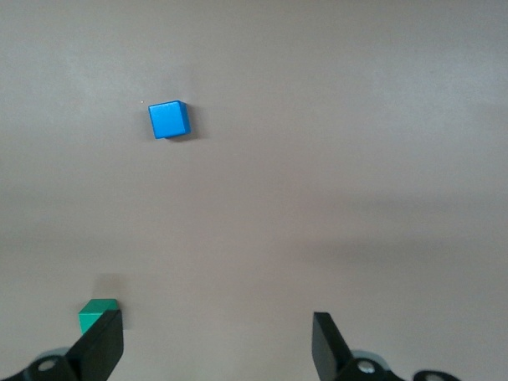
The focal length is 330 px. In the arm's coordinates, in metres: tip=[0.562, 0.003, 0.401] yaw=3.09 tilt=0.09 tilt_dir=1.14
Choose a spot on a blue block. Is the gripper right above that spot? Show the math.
Blue block: at (170, 121)
Spot straight below the gripper: (241, 190)
Error right in the image ≈ -0.103 m
Error up in the image ≈ 0.115 m
Image right, in the arm's axes = (cos(yaw), sin(yaw)) = (cos(3.09), sin(3.09)) = (-0.999, 0.052)
Image up, in the arm's axes = (-sin(yaw), cos(yaw)) = (-0.052, -0.999)
Move = error right * image right + error up * image up = -0.103 * (-0.999, 0.052) + 0.115 * (-0.052, -0.999) = (0.097, -0.120) m
Target = tip + move = (0.562, 0.003) + (0.097, -0.120) = (0.659, -0.117) m
Distance to move = sqrt(0.097^2 + (-0.120)^2) = 0.154 m
Lined up (within 0.02 m)? 0.154 >= 0.02, so no
